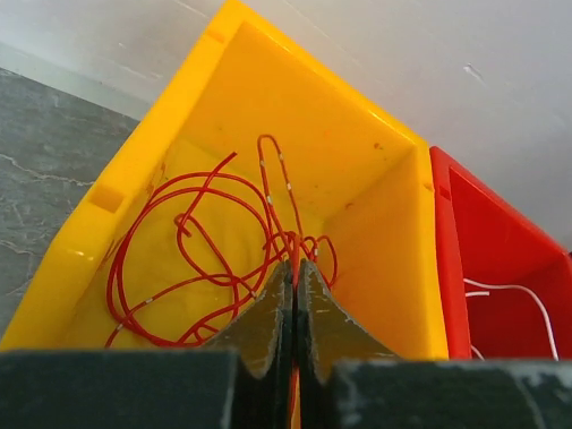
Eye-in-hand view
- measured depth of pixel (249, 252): 21.8 centimetres
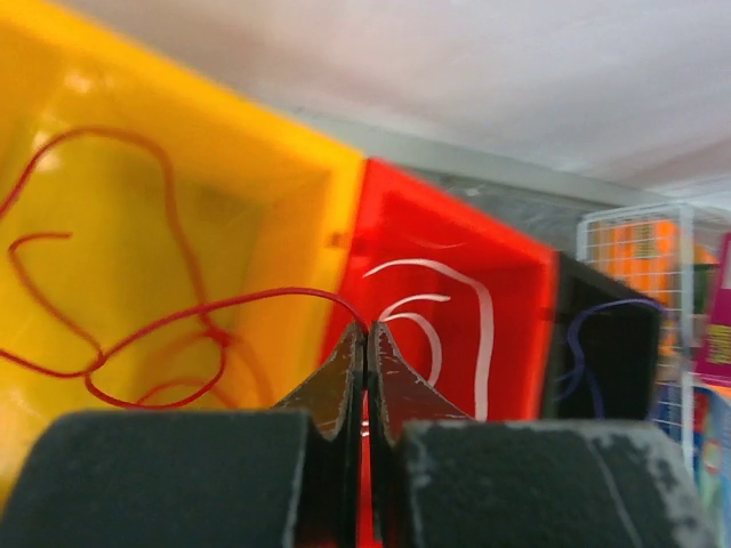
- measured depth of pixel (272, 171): 16.9 centimetres
